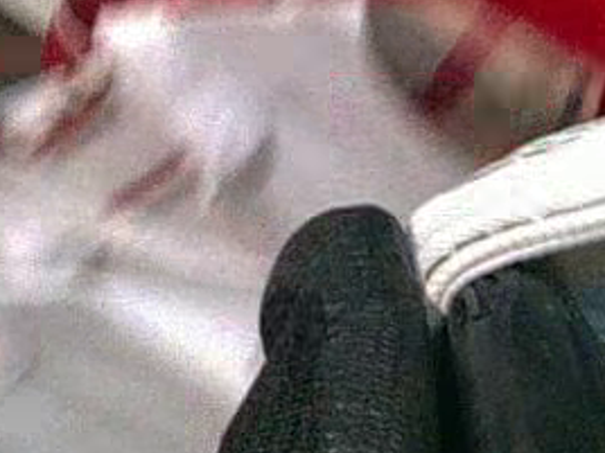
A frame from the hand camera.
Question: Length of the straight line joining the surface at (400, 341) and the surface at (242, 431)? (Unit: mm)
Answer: ~14 millimetres

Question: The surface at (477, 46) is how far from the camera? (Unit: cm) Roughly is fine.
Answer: ~40 centimetres

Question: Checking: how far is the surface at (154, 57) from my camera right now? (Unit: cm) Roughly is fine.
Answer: ~40 centimetres

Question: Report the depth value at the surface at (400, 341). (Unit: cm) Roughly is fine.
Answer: ~7 centimetres

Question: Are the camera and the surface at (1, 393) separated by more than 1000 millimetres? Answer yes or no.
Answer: no

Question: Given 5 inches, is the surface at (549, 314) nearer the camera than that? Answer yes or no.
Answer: yes

